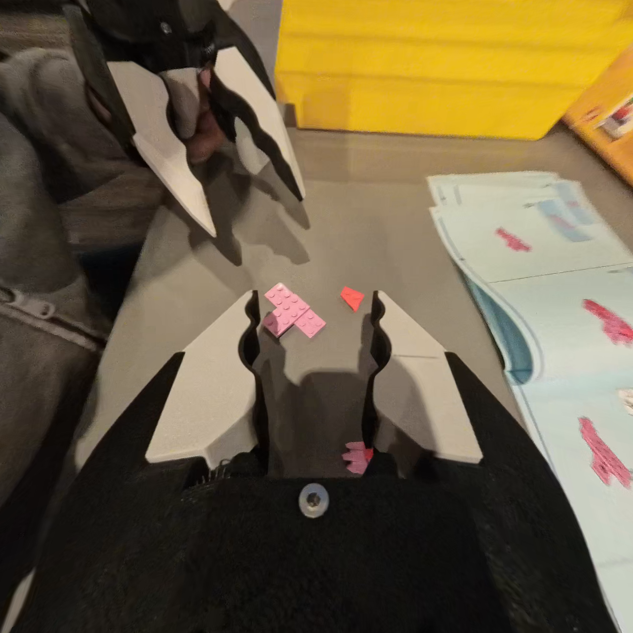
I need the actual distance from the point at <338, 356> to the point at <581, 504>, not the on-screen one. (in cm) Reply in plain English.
I'd say 15.6 cm.
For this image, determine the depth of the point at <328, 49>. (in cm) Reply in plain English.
Roughly 22.1 cm.
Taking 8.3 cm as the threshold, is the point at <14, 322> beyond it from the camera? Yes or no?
yes
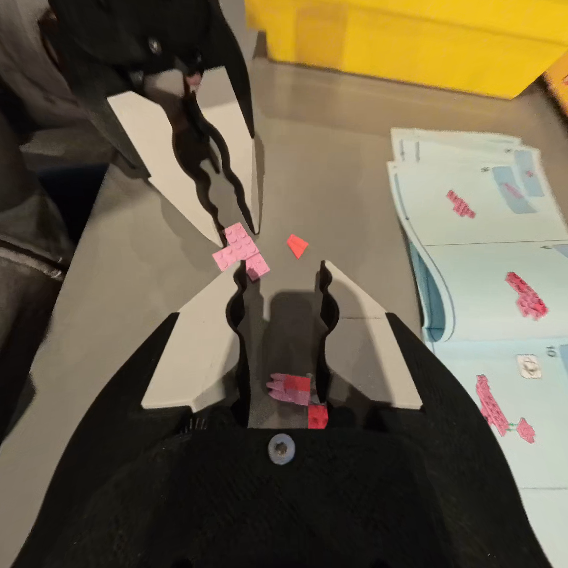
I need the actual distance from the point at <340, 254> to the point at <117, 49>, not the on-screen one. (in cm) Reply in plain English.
I'd say 17.5 cm.
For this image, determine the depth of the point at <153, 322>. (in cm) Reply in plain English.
Roughly 17.0 cm.
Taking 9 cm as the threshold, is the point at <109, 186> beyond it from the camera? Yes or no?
yes
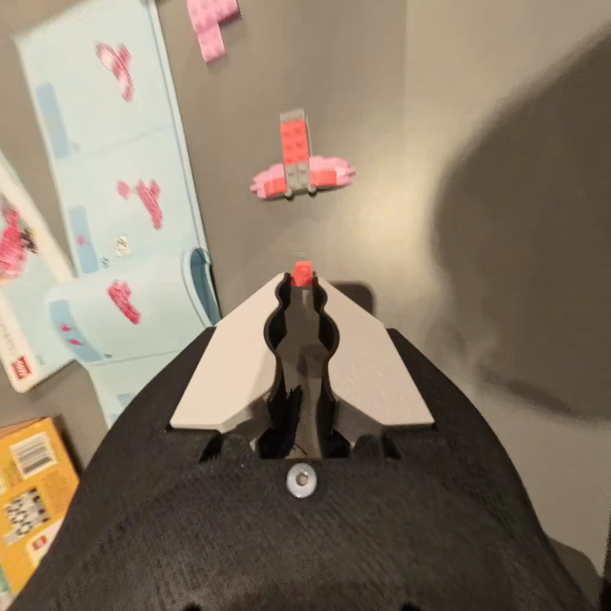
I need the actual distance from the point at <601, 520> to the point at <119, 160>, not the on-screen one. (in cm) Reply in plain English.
I'd say 42.5 cm.
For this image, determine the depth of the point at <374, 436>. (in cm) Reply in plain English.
Roughly 6.4 cm.
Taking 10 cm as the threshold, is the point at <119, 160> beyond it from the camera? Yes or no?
yes
